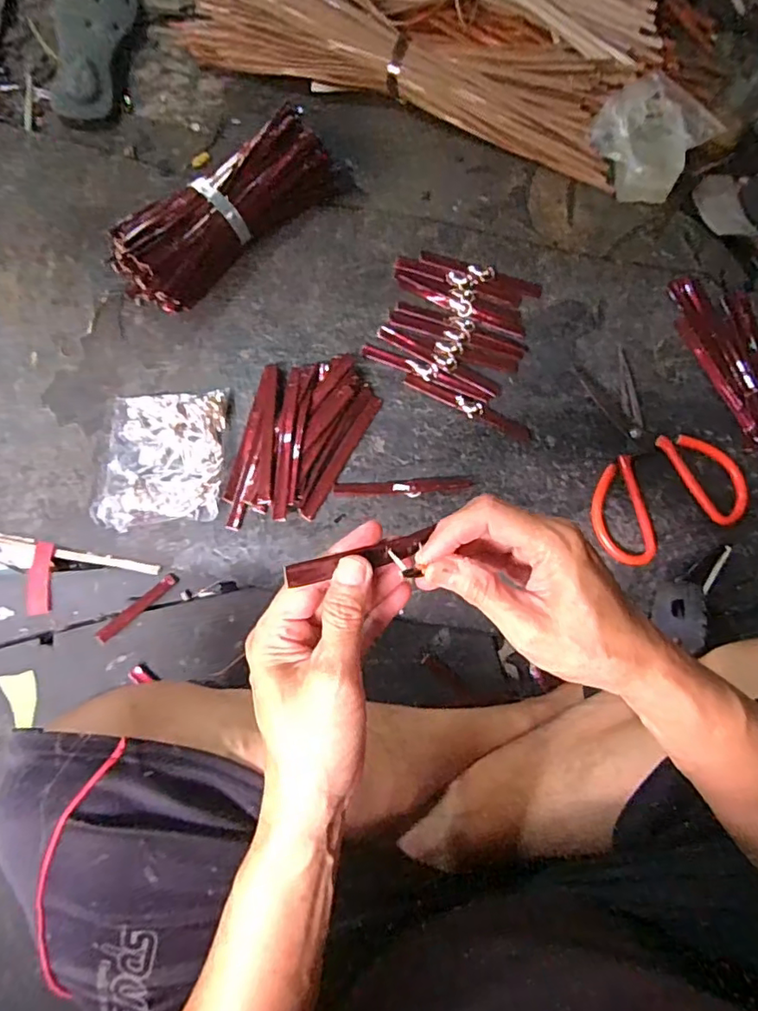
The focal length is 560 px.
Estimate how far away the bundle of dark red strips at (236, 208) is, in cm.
59.6
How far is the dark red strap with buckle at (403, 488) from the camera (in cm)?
57.5
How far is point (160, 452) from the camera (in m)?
0.554
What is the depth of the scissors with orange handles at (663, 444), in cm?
58.0
